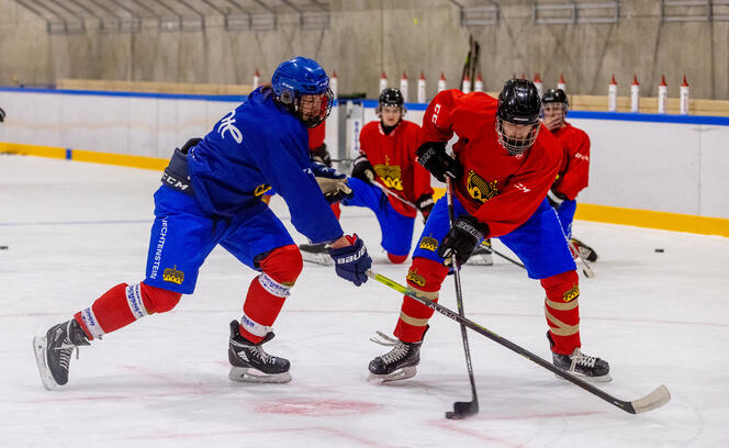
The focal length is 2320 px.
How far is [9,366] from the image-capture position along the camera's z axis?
27.6 feet

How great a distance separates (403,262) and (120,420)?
22.7 feet

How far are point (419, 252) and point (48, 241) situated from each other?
7324 millimetres

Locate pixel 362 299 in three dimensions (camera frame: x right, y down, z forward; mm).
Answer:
(-8, 364, 11227)

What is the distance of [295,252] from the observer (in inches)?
310

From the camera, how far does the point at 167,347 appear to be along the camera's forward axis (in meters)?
9.09

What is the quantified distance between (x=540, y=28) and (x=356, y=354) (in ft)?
46.6

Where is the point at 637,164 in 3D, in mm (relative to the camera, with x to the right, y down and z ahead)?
(1986, -436, 16875)

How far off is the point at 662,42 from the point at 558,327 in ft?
41.8

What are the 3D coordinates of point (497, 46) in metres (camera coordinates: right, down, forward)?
(1.36, -1.81, 23.70)

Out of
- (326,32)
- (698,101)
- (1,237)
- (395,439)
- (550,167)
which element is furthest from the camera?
(326,32)

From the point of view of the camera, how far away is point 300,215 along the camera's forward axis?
739 centimetres

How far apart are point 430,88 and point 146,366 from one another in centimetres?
1702

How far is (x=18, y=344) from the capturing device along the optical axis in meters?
9.13

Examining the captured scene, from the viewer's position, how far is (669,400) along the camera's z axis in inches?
287

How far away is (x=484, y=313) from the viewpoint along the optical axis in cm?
1069

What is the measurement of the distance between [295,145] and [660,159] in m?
9.46

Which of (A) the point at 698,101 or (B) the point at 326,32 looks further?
(B) the point at 326,32

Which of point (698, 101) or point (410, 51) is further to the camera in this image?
point (410, 51)

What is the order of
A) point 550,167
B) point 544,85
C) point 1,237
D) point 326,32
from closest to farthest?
1. point 550,167
2. point 1,237
3. point 544,85
4. point 326,32

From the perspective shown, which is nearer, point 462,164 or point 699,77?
point 462,164

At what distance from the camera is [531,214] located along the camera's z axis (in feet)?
26.4

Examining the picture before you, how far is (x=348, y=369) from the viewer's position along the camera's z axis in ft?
27.8
